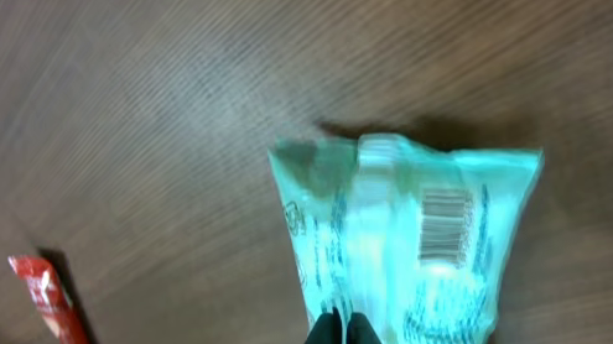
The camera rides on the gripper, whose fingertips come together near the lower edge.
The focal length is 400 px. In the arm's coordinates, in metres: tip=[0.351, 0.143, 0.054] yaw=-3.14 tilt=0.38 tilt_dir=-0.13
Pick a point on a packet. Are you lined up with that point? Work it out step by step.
Packet: at (403, 209)
Spot straight below the gripper: (381, 261)
Error right in the picture ≈ 0.005 m
Error up in the picture ≈ 0.018 m
Picture right, in the arm's axes = (cos(yaw), sin(yaw)) = (cos(-3.14), sin(-3.14)) = (-1.000, -0.002)
Picture up, in the arm's axes = (-sin(yaw), cos(yaw)) = (0.002, -1.000)
Move = error right × picture right + error up × picture up = 0.005 × (-1.000, -0.002) + 0.018 × (0.002, -1.000) = (-0.005, -0.018) m
Target = tip + move = (0.351, 0.143) + (-0.005, -0.018) = (0.346, 0.125) m
Distance to move = √((-0.005)² + (-0.018)²) = 0.019 m
Lined up (within 0.02 m)? 0.019 < 0.02, so yes
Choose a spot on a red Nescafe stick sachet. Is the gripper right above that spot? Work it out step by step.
Red Nescafe stick sachet: at (34, 270)
Spot straight below the gripper: (381, 261)
Error right in the picture ≈ -0.235 m
Error up in the picture ≈ -0.080 m
Picture right, in the arm's axes = (cos(yaw), sin(yaw)) = (cos(-3.14), sin(-3.14)) = (-1.000, -0.002)
Picture up, in the arm's axes = (-sin(yaw), cos(yaw)) = (0.002, -1.000)
Move = error right × picture right + error up × picture up = -0.235 × (-1.000, -0.002) + (-0.080) × (0.002, -1.000) = (0.235, 0.080) m
Target = tip + move = (0.351, 0.143) + (0.235, 0.080) = (0.586, 0.223) m
Distance to move = √(0.235² + 0.080²) = 0.248 m
Lined up (within 0.02 m)? 0.248 ≥ 0.02, so no
